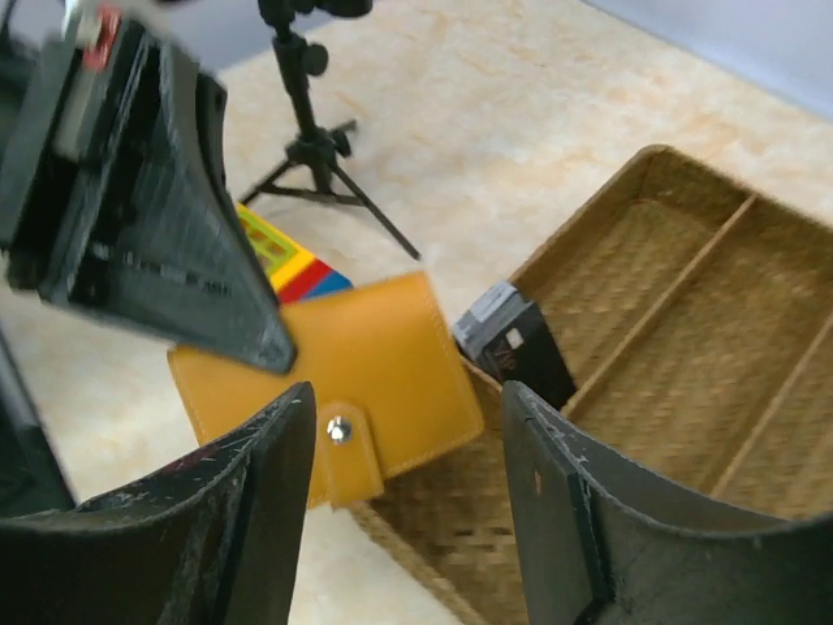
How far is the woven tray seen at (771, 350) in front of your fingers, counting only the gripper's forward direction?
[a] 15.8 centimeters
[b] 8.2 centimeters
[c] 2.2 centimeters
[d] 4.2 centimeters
a

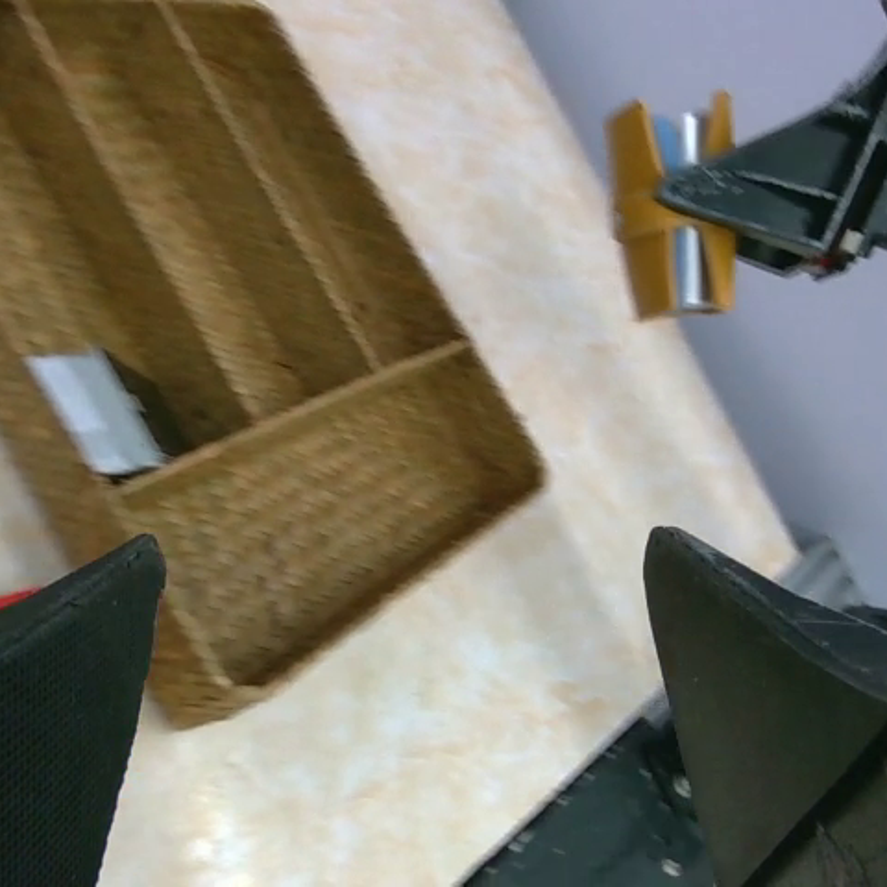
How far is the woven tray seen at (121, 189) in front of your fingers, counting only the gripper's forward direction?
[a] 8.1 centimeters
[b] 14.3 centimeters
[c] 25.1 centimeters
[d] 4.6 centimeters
c

